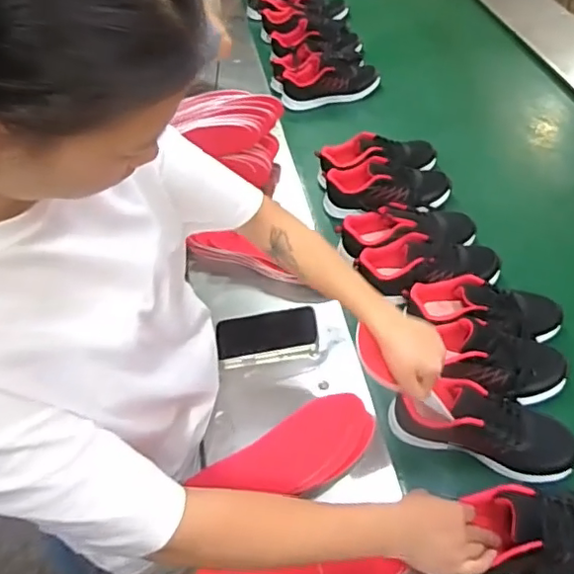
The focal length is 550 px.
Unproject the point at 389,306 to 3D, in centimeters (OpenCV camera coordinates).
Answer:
(13.7, 2.4, 72.6)

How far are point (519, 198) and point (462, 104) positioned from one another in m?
0.347

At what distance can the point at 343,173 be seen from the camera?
109.9 centimetres

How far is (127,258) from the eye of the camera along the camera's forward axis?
2.099 ft

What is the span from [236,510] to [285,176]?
0.809 m

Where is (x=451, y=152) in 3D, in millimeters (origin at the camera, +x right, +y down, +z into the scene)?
(415, -338, 1312)

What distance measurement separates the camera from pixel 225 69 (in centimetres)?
147.3

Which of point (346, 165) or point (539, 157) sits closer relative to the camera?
point (346, 165)

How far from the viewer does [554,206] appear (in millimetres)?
1191

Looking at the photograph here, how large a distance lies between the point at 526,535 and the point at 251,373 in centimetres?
46.2

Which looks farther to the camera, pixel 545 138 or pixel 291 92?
pixel 291 92

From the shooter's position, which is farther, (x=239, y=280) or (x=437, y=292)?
(x=239, y=280)

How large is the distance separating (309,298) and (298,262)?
248 millimetres

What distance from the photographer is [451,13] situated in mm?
1740

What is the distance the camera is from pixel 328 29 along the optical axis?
1469 mm

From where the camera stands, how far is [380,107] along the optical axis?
54.50 inches

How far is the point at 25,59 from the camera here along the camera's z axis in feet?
1.156

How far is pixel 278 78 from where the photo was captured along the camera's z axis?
1.396m

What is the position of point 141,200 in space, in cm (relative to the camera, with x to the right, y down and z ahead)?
(-15.9, -10.4, 66.8)

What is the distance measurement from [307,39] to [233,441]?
3.406ft

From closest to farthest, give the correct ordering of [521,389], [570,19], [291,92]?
[521,389]
[291,92]
[570,19]

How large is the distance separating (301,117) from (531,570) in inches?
41.63

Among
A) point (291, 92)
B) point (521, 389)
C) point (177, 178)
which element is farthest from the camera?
point (291, 92)
